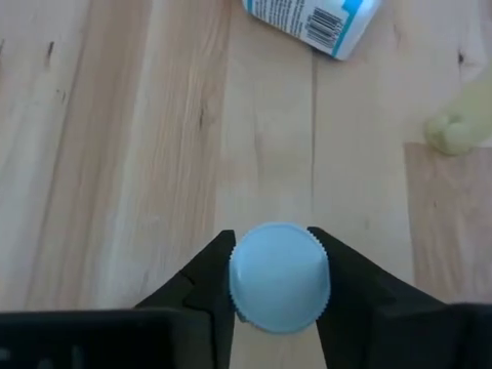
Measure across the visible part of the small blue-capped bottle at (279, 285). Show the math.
Physical size ≈ 2.6 cm
Edge pixels: (279, 222), (279, 332)
Apparent size = 332 - 222 = 110 px
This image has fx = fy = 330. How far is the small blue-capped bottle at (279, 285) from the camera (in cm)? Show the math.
Depth = focal length * physical size / apparent size = 330 * 2.6 / 110 = 7.8 cm
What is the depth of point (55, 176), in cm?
15.5
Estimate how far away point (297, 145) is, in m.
0.158
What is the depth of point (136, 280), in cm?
14.2
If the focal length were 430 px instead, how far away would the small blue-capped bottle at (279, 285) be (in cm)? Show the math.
Depth = focal length * physical size / apparent size = 430 * 2.6 / 110 = 10.2 cm
